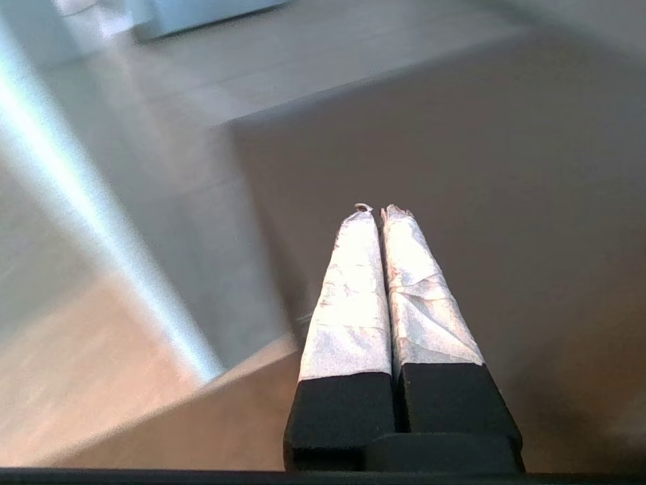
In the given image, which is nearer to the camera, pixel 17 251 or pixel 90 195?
pixel 90 195

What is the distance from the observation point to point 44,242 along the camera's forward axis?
1.19 m

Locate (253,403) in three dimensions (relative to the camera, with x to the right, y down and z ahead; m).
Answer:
(-0.132, 0.310, 0.837)

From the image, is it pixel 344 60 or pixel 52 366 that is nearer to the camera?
pixel 52 366

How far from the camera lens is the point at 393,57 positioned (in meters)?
1.77

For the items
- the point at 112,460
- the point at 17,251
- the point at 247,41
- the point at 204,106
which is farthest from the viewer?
the point at 247,41

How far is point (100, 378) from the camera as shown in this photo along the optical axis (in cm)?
90.2

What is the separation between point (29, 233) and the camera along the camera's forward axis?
1.22 metres

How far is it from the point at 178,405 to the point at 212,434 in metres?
0.10

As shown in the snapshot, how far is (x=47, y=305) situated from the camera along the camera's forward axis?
104.3 cm

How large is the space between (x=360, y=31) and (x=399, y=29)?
0.582 ft

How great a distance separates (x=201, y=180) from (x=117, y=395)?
0.67m

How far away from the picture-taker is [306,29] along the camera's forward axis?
2037 millimetres

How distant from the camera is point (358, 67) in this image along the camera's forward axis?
1742 mm

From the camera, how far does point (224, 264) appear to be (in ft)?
3.56

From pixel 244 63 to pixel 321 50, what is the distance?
0.33 meters

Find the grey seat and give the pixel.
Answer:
[512, 202]

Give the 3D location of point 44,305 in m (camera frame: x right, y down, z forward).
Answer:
(-0.658, 0.149, 1.044)
